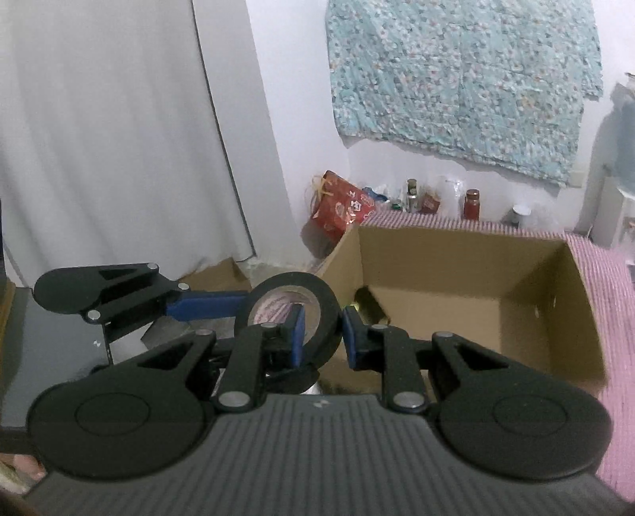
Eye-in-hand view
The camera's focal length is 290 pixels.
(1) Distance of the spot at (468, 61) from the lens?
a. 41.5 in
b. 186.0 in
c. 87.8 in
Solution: a
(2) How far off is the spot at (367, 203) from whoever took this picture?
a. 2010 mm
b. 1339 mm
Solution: b
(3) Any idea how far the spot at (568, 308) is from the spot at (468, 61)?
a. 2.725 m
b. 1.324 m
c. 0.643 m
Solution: b
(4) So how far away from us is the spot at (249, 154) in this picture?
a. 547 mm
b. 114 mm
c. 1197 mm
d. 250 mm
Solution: c
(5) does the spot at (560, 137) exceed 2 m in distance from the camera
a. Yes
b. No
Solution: b
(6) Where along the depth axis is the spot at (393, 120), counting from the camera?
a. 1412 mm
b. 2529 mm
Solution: a
